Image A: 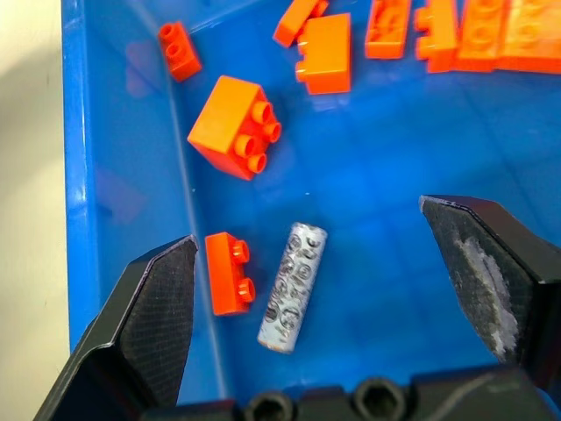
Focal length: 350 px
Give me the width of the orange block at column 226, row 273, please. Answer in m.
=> Approximately 0.016 m
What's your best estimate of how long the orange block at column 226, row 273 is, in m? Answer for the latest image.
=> Approximately 0.033 m
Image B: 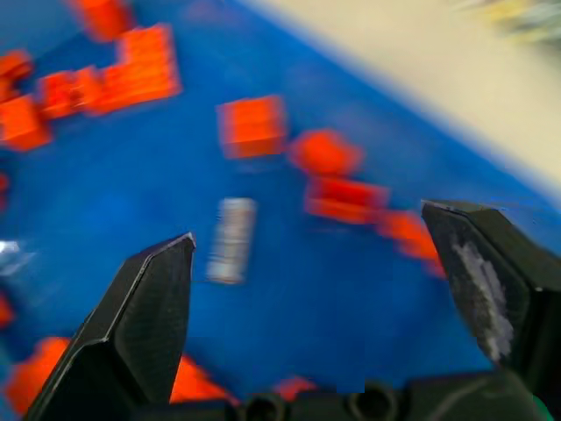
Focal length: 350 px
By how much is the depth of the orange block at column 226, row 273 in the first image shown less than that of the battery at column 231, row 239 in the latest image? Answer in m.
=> 0.043 m
